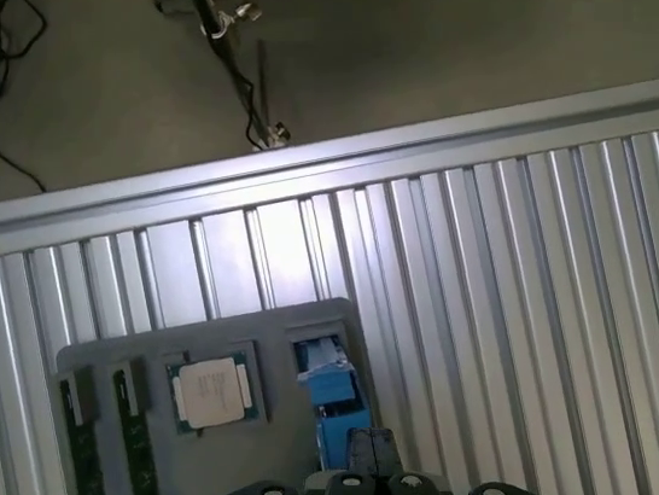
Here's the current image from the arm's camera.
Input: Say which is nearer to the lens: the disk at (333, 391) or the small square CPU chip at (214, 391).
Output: the disk
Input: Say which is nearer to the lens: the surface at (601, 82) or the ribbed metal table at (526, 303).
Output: the ribbed metal table at (526, 303)
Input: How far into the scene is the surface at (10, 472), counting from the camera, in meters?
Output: 0.322 meters
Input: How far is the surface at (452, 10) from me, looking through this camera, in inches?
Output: 48.2 inches
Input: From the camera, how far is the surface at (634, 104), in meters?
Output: 0.351 meters
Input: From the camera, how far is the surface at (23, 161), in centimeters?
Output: 117.6 centimeters
